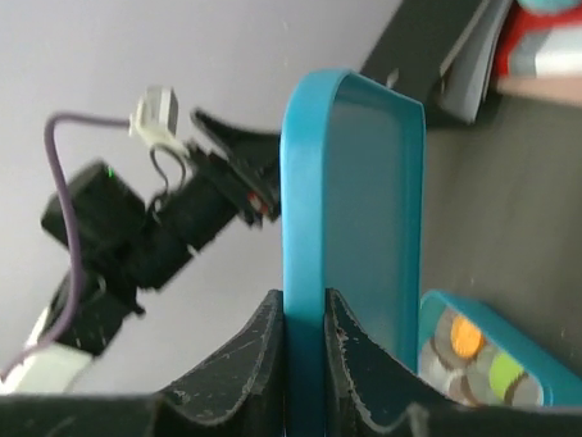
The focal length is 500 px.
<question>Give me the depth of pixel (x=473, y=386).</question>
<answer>around 0.468 m</answer>
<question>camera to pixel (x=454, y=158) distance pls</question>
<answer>around 0.633 m</answer>
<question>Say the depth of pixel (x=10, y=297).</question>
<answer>around 0.807 m</answer>
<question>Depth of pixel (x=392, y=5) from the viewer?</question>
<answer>around 0.860 m</answer>
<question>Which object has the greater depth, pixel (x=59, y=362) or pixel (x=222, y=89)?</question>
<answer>pixel (x=222, y=89)</answer>
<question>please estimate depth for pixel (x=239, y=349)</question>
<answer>around 0.097 m</answer>
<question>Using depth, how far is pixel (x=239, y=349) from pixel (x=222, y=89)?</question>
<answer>around 0.762 m</answer>
